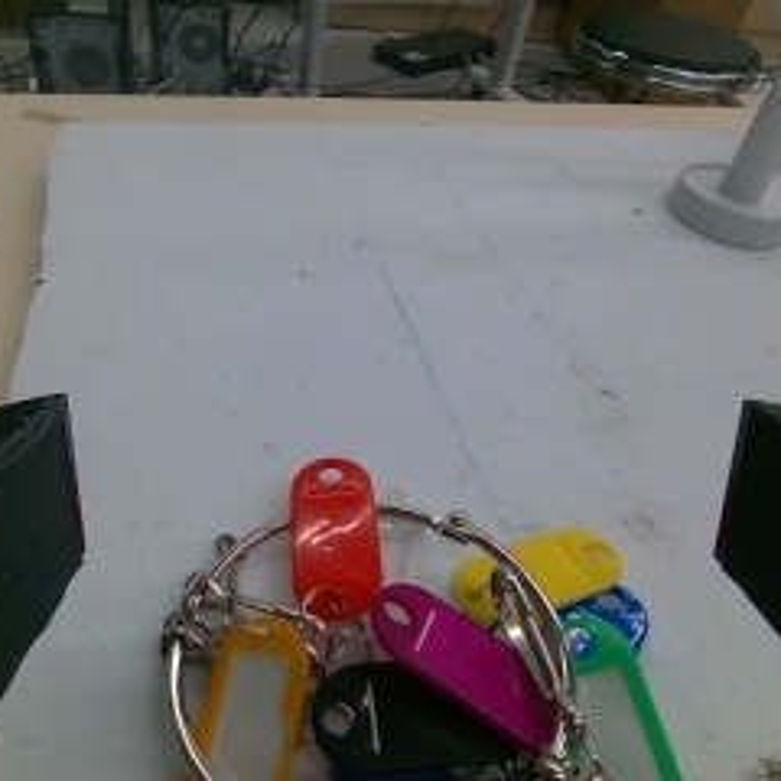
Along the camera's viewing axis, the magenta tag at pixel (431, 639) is 152 mm out.
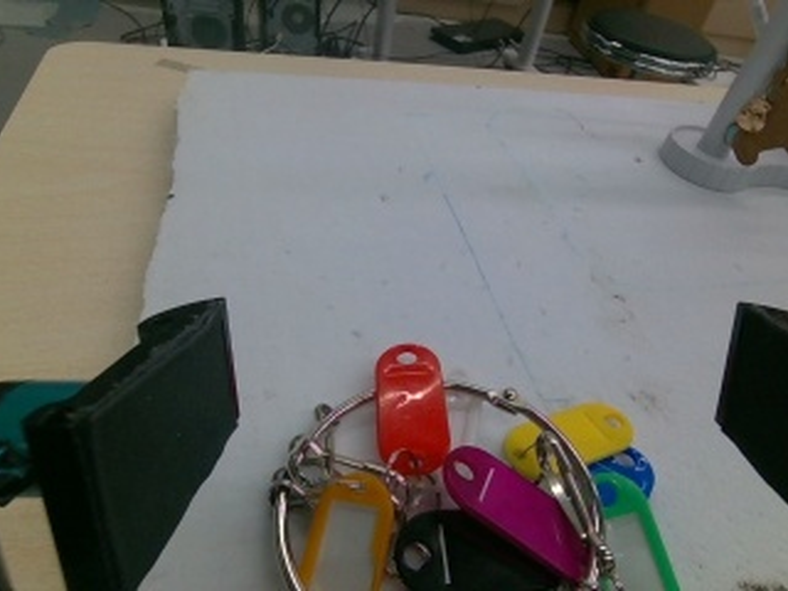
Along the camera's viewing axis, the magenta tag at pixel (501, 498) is 143 mm out.
